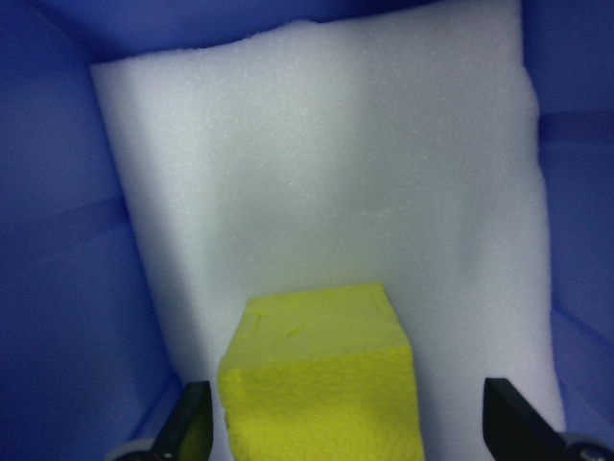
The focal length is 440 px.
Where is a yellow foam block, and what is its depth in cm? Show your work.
Position in the image: (317, 383)
Endpoints: (218, 391), (413, 369)
Span in the image = sqrt((413 - 218)^2 + (391 - 369)^2) = 196 px
Physical span: about 5.9 cm
Distance from the camera = focal length * physical span / span in the image = 440 * 5.9 / 196 = 13.2 cm
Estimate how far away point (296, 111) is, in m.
0.176
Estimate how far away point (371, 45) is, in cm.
17.1
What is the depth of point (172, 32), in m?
0.167
